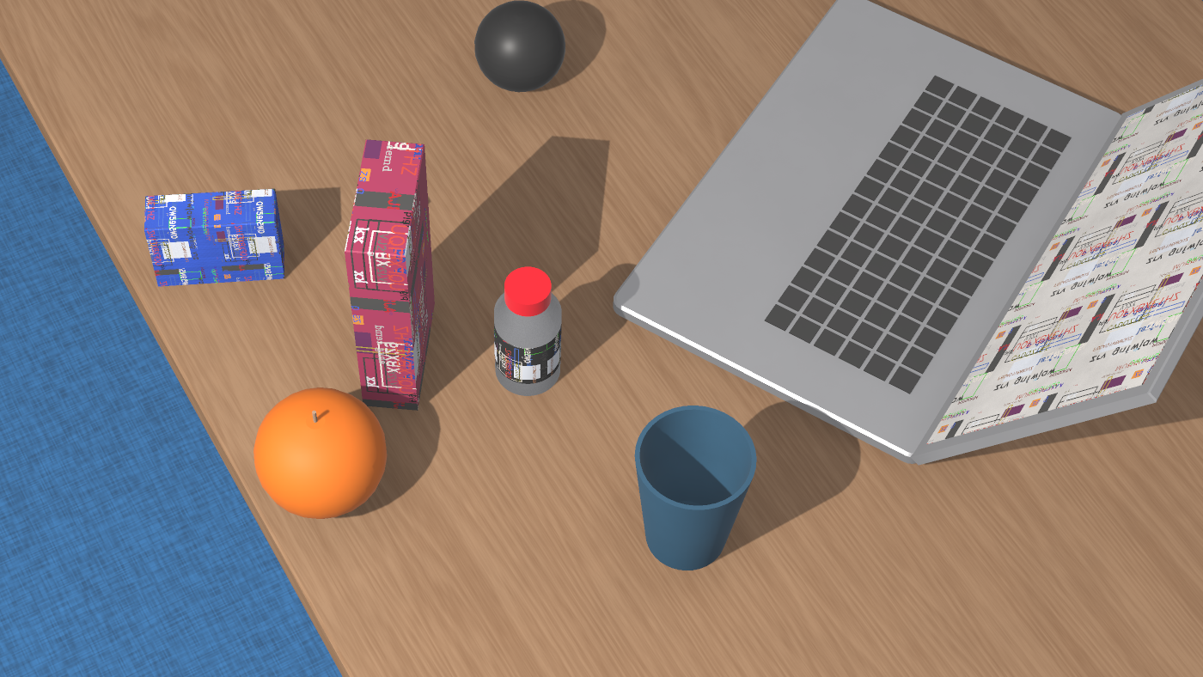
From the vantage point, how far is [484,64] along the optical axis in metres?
1.517

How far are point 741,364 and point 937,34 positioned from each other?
1.123 feet

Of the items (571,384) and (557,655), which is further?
(571,384)

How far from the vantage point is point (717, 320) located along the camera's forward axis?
1426mm

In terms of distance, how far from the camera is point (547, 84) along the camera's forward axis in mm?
1557

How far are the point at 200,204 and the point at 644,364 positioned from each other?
0.317 m

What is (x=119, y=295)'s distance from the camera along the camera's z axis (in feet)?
8.289

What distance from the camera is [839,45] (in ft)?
5.154

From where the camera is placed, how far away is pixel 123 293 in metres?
2.529

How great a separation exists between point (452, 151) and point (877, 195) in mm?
308

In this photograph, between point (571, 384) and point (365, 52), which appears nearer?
point (571, 384)

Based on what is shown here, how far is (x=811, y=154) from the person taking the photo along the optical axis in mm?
1511

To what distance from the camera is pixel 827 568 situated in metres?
1.334

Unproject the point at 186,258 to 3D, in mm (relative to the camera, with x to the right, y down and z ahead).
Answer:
(-281, -54, 1419)

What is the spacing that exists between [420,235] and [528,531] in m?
0.201

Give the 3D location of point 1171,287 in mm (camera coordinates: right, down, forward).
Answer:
(345, -31, 1266)

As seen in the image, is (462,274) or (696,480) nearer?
(696,480)
